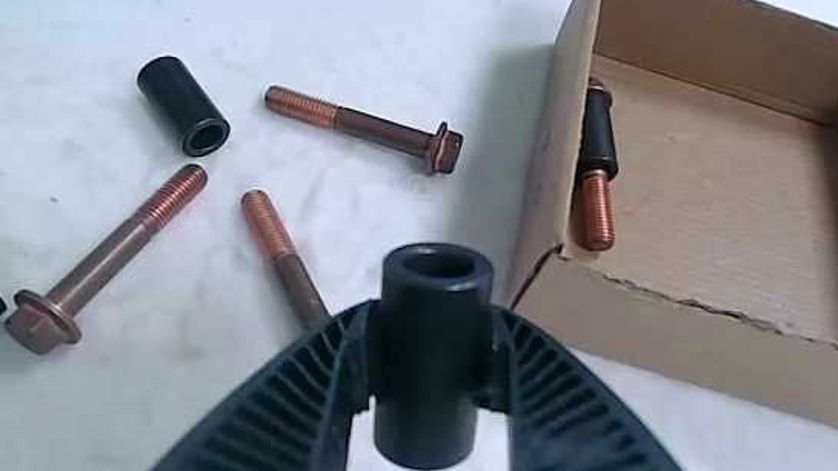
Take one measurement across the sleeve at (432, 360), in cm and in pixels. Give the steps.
Actual size ≈ 4.2 cm
Opposite edges: (432, 243), (432, 470)
Size in the image = 470 - 243 = 227 px
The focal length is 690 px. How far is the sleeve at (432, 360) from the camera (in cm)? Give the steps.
Distance = focal length * actual size / size in the image = 690 * 4.2 / 227 = 12.8 cm
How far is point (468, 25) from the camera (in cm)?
31.4
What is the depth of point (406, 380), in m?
0.12
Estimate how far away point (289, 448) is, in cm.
9.2
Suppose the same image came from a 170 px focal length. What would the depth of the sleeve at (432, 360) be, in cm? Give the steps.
Distance = focal length * actual size / size in the image = 170 * 4.2 / 227 = 3.1 cm
